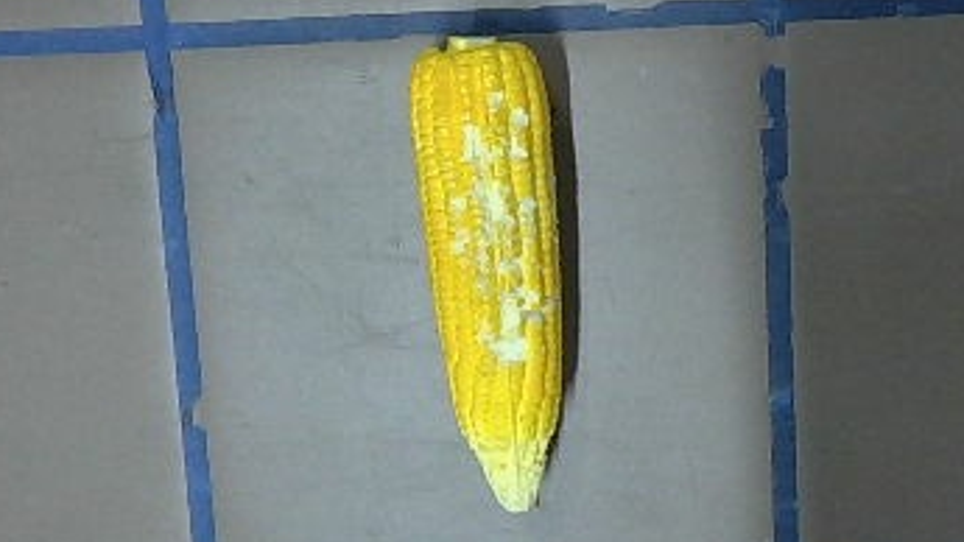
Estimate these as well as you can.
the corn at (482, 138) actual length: 18.0 centimeters.
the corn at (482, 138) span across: 4.6 centimeters.
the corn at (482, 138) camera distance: 45.6 centimeters.
